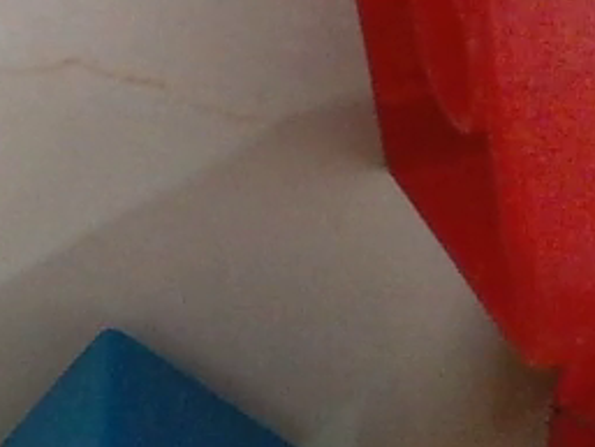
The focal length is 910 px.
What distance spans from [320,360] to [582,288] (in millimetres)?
40

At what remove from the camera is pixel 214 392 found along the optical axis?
89 mm

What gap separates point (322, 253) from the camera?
8.5 cm

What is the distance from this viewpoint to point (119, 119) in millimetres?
76

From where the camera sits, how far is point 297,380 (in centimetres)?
9.0

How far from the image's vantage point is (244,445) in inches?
3.18

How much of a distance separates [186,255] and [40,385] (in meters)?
0.02

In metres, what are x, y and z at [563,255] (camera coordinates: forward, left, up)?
(0.052, -0.014, -0.002)

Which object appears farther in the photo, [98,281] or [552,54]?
[98,281]

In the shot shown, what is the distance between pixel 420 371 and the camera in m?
0.09

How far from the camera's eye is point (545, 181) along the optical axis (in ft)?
0.16

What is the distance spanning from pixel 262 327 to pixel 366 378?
1.2 centimetres

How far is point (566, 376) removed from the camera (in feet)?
0.27

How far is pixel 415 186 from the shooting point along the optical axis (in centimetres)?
7.2

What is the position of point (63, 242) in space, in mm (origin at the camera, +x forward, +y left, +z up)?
(80, 21, -2)

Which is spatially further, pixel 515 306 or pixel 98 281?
pixel 98 281

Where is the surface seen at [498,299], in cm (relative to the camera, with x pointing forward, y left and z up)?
(5.7, -1.2, -0.4)

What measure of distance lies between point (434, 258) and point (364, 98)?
0.056 feet

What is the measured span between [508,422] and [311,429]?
0.77 inches

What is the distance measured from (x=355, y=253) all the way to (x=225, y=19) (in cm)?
2.5
